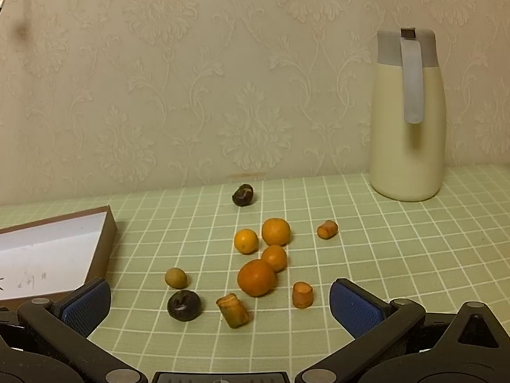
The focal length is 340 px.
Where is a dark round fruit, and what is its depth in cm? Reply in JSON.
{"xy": [185, 304], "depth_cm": 35.7}
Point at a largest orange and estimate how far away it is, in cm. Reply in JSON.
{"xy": [257, 277], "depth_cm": 36.4}
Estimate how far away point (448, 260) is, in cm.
35.8
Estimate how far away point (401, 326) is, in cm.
7.4
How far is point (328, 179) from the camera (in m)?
0.598
